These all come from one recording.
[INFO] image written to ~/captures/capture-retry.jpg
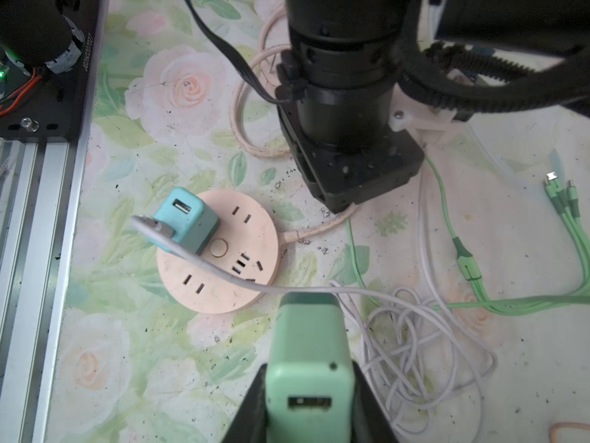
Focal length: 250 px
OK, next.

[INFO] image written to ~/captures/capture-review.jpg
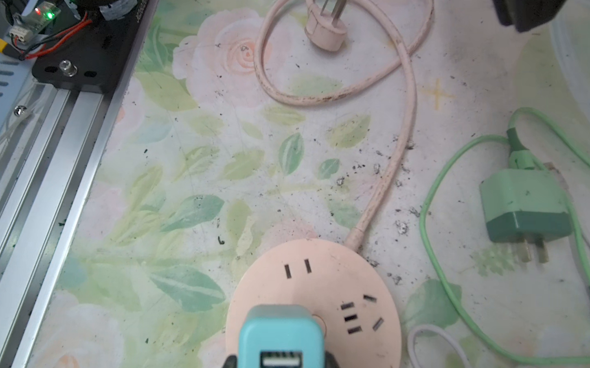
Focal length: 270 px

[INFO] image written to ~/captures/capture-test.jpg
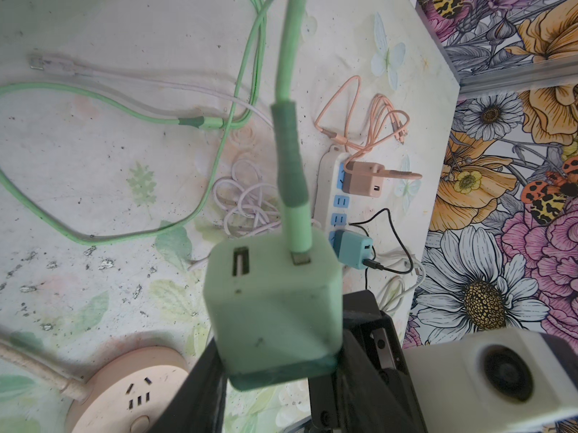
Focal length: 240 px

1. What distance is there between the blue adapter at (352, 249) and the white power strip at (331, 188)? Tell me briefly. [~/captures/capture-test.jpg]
My estimate is 3.2 inches.
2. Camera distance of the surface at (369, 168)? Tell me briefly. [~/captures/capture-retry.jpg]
It's about 5.8 inches away.
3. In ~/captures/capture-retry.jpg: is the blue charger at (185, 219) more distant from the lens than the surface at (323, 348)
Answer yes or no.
yes
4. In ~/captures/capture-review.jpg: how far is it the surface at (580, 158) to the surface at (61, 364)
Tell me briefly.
Estimated: 16.3 inches.
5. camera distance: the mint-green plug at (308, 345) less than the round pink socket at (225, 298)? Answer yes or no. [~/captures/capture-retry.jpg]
yes
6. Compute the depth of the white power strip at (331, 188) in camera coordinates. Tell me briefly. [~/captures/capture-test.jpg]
13.0 inches, roughly.
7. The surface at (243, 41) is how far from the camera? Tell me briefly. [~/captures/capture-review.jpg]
10.8 inches, roughly.
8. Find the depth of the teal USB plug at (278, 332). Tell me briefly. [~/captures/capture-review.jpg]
That's 2.9 inches.
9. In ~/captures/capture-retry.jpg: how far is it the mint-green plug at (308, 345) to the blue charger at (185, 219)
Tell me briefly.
Straight line: 5.5 inches.
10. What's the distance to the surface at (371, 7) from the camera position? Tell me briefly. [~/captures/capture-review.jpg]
Roughly 11.5 inches from the viewpoint.
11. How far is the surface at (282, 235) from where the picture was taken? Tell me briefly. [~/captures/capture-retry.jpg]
The surface at (282, 235) sits about 9.7 inches away.
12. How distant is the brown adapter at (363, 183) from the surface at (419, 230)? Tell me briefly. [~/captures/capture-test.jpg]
About 14.4 inches, straight-line.
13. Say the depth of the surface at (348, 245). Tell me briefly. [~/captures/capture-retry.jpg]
9.6 inches, roughly.
